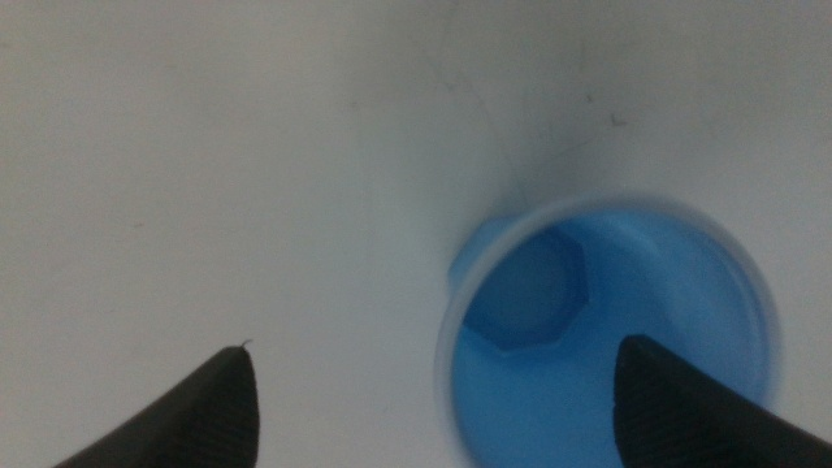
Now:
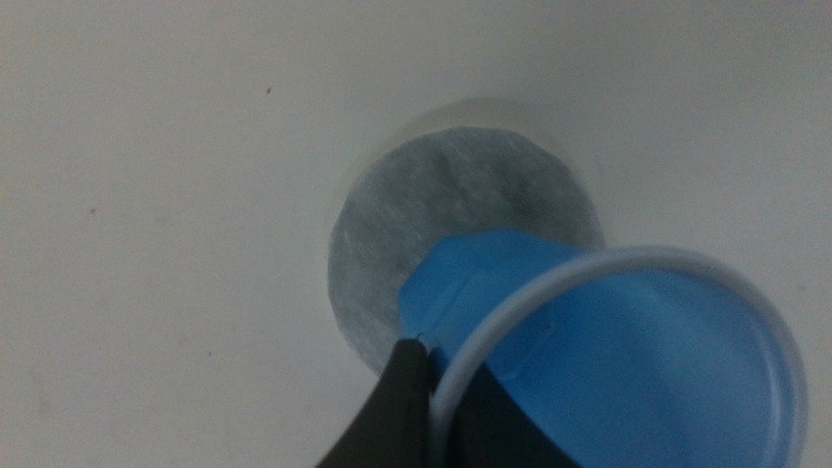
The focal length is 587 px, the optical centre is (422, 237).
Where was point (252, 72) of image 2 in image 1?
out of view
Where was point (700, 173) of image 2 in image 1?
out of view
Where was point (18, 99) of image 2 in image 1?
out of view
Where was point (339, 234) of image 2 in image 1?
out of view
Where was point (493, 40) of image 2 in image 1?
out of view
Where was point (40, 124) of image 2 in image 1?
out of view
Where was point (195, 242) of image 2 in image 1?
out of view
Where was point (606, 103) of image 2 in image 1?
out of view
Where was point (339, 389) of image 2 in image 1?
out of view
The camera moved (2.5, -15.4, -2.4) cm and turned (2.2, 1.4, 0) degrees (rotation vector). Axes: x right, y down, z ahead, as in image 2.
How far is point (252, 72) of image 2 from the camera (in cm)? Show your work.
Match in image 1: out of view, so can't triangulate
Estimated depth ≈ 18.4 cm
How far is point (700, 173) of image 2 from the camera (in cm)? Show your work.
Match in image 1: out of view, so can't triangulate
Estimated depth ≈ 20.1 cm
